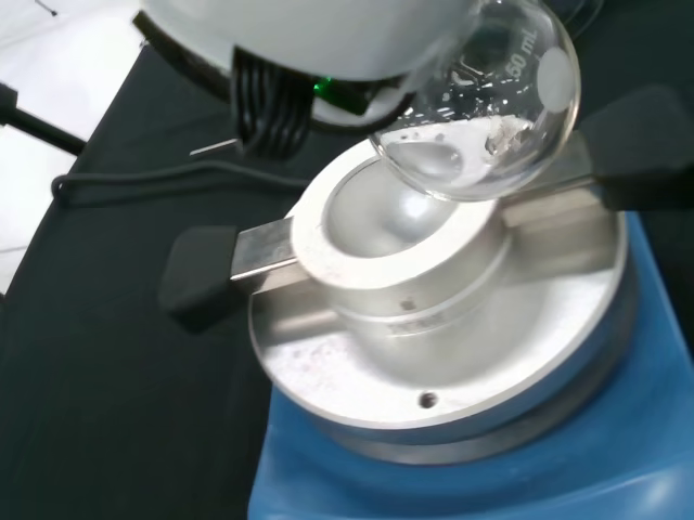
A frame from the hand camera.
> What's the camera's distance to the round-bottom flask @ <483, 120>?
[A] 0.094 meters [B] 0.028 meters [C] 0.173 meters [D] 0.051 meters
[C] 0.173 meters
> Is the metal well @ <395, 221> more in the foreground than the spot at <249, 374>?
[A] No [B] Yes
[B] Yes
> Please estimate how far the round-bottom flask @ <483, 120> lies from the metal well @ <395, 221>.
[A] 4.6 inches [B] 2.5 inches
[B] 2.5 inches
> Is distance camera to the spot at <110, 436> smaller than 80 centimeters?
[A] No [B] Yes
[B] Yes
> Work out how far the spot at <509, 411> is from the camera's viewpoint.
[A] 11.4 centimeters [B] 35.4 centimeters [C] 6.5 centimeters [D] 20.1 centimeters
[D] 20.1 centimeters
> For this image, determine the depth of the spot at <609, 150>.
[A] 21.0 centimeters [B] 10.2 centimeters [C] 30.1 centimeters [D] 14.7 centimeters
[A] 21.0 centimeters
